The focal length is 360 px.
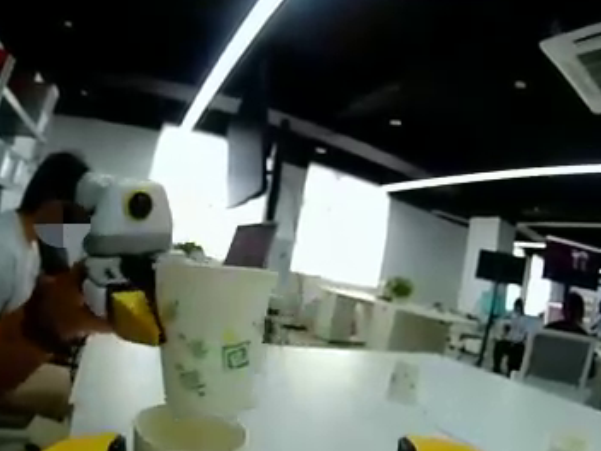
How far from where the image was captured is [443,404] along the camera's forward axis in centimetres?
67.4

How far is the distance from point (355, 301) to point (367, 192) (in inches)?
91.61

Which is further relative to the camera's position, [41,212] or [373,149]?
[373,149]

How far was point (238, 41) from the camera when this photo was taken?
98.18 inches

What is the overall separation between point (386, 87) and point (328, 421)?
143.13 inches

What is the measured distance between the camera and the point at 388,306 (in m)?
4.106

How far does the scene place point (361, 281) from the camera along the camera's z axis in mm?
6195

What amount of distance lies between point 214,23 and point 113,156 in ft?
9.029

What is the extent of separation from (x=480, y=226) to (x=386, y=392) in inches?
258.24

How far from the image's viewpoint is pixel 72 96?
3963 mm

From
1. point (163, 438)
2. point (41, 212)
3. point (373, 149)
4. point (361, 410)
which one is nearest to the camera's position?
point (163, 438)

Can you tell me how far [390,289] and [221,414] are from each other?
475.8cm

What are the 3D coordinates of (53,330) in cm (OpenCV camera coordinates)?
(-25.7, 10.3, 30.2)

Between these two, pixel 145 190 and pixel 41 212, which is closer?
pixel 145 190

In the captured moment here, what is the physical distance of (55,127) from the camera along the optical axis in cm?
424.3

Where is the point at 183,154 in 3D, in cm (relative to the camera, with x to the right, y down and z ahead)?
(-168.0, -107.9, 506.3)

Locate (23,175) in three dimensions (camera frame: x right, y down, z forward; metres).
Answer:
(-2.401, -0.550, 2.490)

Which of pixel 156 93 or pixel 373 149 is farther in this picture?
pixel 373 149

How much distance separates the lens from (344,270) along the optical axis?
6.073 m

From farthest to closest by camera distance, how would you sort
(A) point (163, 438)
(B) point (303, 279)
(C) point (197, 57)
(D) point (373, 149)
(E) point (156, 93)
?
(B) point (303, 279) > (D) point (373, 149) > (E) point (156, 93) > (C) point (197, 57) > (A) point (163, 438)

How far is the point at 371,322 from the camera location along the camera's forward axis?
4388 millimetres

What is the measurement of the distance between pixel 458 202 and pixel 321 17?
4.787 m

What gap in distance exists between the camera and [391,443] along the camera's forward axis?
45.7 cm
